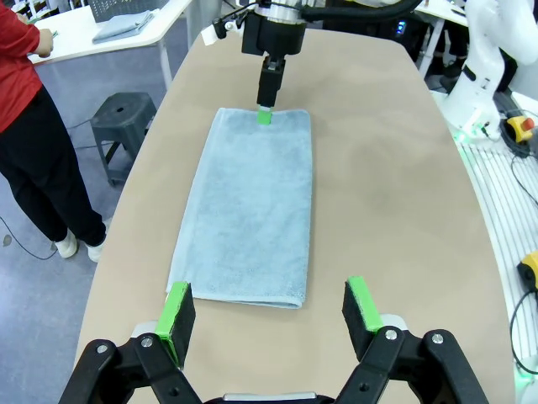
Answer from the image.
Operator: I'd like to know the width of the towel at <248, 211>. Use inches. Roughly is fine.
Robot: It measures about 7 in.
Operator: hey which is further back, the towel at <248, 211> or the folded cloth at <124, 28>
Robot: The folded cloth, I'd say.
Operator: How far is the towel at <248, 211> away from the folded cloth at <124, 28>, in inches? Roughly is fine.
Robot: approx 30 in
